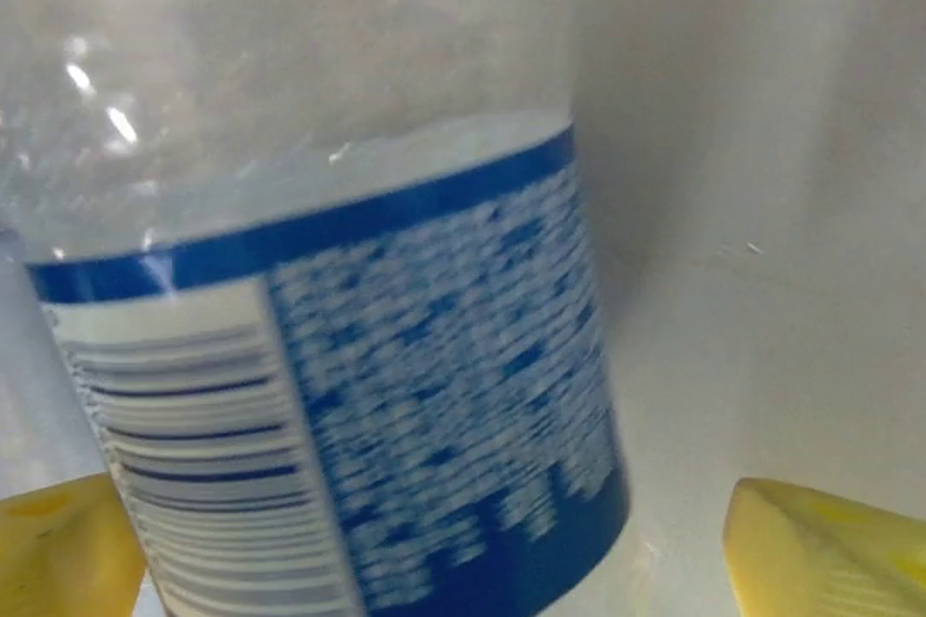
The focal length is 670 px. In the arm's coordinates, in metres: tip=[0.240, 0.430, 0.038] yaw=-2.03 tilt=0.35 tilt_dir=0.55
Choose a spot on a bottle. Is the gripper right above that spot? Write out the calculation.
Bottle: at (254, 94)
Where the gripper would land: (437, 508)
Gap right in the picture ~ -0.036 m
Gap up in the picture ~ 0.056 m
Picture right, in the arm's axes = (cos(yaw), sin(yaw)) = (cos(-2.03), sin(-2.03)) = (-0.443, -0.896)
Picture up, in the arm's axes = (-sin(yaw), cos(yaw)) = (0.896, -0.443)
Move = gap right * picture right + gap up * picture up = -0.036 * (-0.443, -0.896) + 0.056 * (0.896, -0.443) = (0.066, 0.007) m
Goal = tip + move = (0.240, 0.430) + (0.066, 0.007) = (0.306, 0.437) m
Distance to move = sqrt(0.066**2 + 0.007**2) = 0.066 m
Lined up (within 0.02 m)? 0.066 >= 0.02, so no
